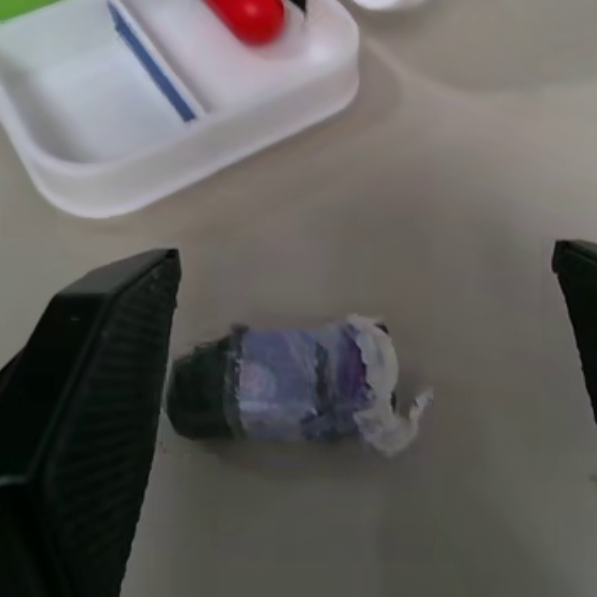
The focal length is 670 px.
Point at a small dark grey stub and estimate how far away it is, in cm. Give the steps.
Position in the image: (284, 380)
Edge pixels: (295, 441), (305, 328)
Span in the image = √((305 − 295)² + (441 − 328)²) = 113 px
Actual span ≈ 1.9 cm
Distance from the camera = focal length × actual span / span in the image = 670 × 1.9 / 113 = 11.3 cm
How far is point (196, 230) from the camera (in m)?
0.14
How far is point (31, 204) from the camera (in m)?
0.15
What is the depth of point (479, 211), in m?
0.15
